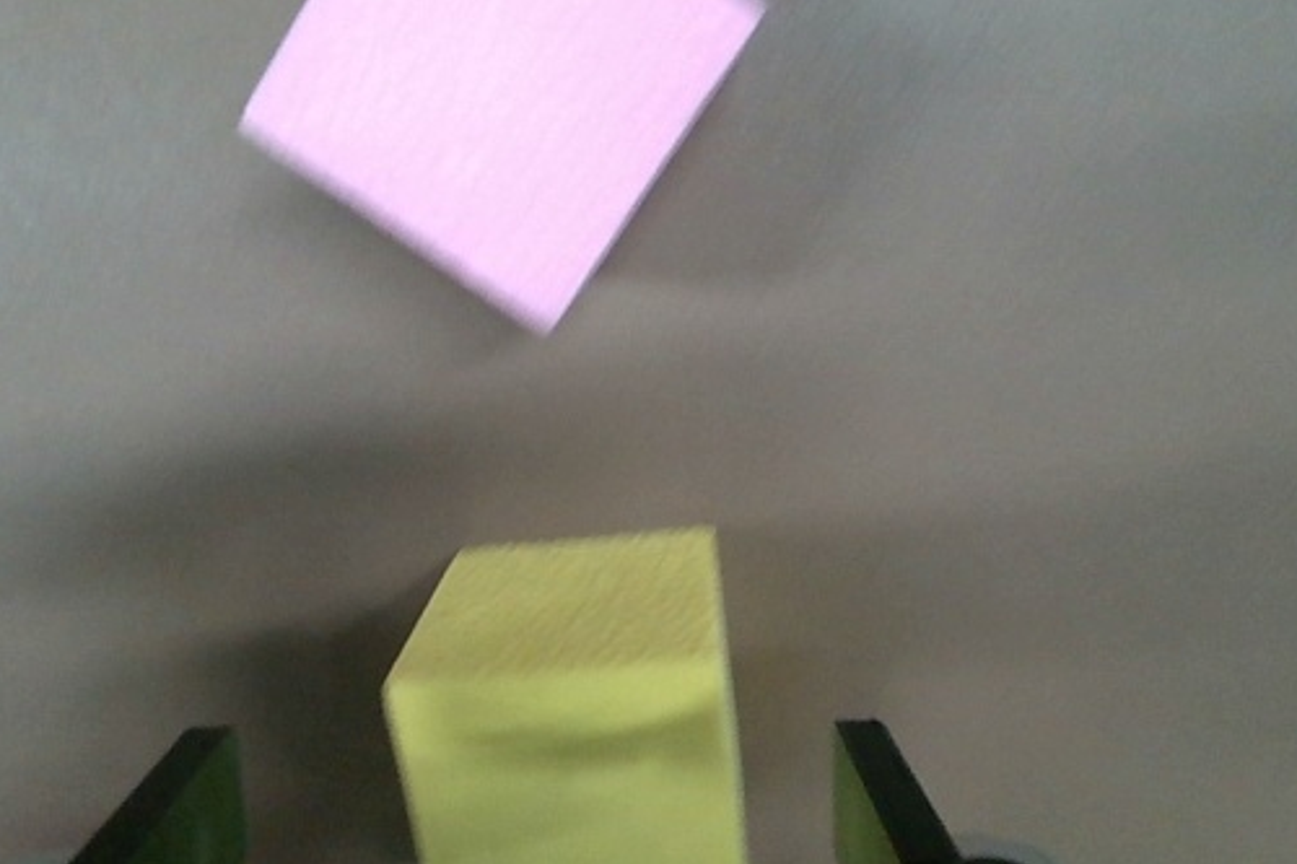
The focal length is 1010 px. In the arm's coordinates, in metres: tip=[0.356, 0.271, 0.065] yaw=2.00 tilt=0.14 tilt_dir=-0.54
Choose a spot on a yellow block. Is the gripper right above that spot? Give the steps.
Yellow block: at (561, 675)
Where the gripper would land: (541, 733)
Error right in the image ≈ 0.004 m
Error up in the image ≈ 0.010 m
Image right, in the arm's axes = (cos(yaw), sin(yaw)) = (cos(2.00), sin(2.00)) = (-0.416, 0.909)
Image up, in the arm's axes = (-sin(yaw), cos(yaw)) = (-0.909, -0.416)
Move = error right * image right + error up * image up = 0.004 * (-0.416, 0.909) + 0.010 * (-0.909, -0.416) = (-0.011, -0.001) m
Target = tip + move = (0.356, 0.271) + (-0.011, -0.001) = (0.345, 0.270) m
Length of the move = sqrt((-0.011)^2 + (-0.001)^2) = 0.011 m
Lined up (within 0.02 m)? 0.011 < 0.02, so yes
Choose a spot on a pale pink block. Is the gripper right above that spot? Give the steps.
Pale pink block: at (504, 53)
Where the gripper would land: (541, 733)
Error right in the image ≈ -0.004 m
Error up in the image ≈ 0.109 m
Image right, in the arm's axes = (cos(yaw), sin(yaw)) = (cos(2.00), sin(2.00)) = (-0.416, 0.909)
Image up, in the arm's axes = (-sin(yaw), cos(yaw)) = (-0.909, -0.416)
Move = error right * image right + error up * image up = -0.004 * (-0.416, 0.909) + 0.109 * (-0.909, -0.416) = (-0.097, -0.049) m
Target = tip + move = (0.356, 0.271) + (-0.097, -0.049) = (0.259, 0.222) m
Length of the move = sqrt((-0.097)^2 + (-0.049)^2) = 0.109 m
Lined up (within 0.02 m)? 0.109 >= 0.02, so no
